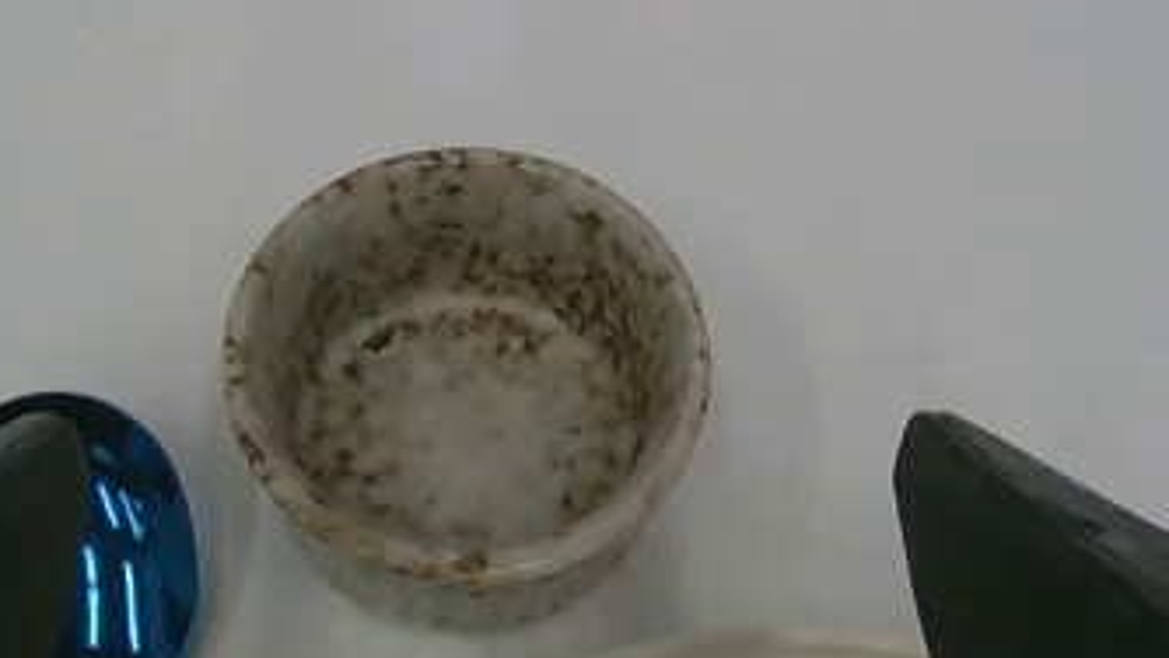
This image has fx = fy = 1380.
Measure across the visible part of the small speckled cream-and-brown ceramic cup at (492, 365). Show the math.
Physical size ≈ 6.9 cm
Opposite edges: (279, 502), (671, 251)
Size in pixels = √((671 - 279)² + (502 - 251)²) = 465 px
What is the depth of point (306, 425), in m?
0.223
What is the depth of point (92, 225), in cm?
25.4
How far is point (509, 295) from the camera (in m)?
0.235
